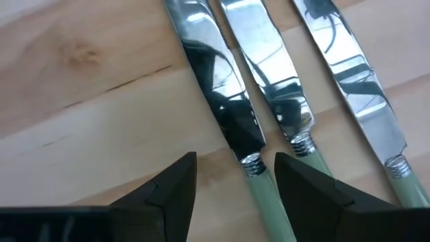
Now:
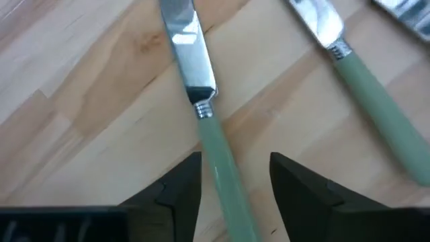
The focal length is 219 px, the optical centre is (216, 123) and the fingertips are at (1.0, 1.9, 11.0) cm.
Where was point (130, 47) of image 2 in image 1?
[53, 52]
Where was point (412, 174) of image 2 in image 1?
out of view
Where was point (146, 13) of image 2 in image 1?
[87, 18]
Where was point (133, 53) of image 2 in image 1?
[56, 62]
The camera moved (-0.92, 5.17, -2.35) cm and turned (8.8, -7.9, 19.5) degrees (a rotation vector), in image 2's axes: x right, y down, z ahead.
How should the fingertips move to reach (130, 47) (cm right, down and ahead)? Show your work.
Match in image 1: (53, 52)
Lens distortion: small
Without the rotation = (53, 52) rotated by (-8.8, 7.9, -19.5) degrees = (91, 139)
Parallax in y = 139 − 47 = 92 px
Pixels from centre = 139 − 123 = 16 px
Depth = (focal length × move down − pixels from centre × move ahead) / parallax = (219 × 5.17 − 16 × (-2.35)) / 92 = (1132.23 − (-37.6)) / 92 = 1169.83 / 92 = 12.7 cm
Right of the camera = (x − centre x) × depth / focal length = (130 − 216) × 12.7 / 219 = -5.0 cm
Down from the camera = (y − centre y) × depth / focal length = (47 − 123) × 12.7 / 219 = -4.4 cm
From the fingertips = (right, down, depth) − fingertips = (-5.0, -4.4, 12.7) − (1.0, 1.9, 11.0) = (-6.0, -6.3, 1.7) cm
Between the fingers? no
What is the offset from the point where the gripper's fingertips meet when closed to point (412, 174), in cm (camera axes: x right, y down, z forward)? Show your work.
Match in image 1: out of view, so can't triangulate
Depth ≈ 13.3 cm
Right of the camera ≈ 12.1 cm
Down from the camera ≈ 3.2 cm
From the fingertips = (right, down, depth) − fingertips = (12.1, 3.2, 13.3) − (1.0, 1.9, 11.0) = (11.1, 1.3, 2.3) cm
Between the fingers? no
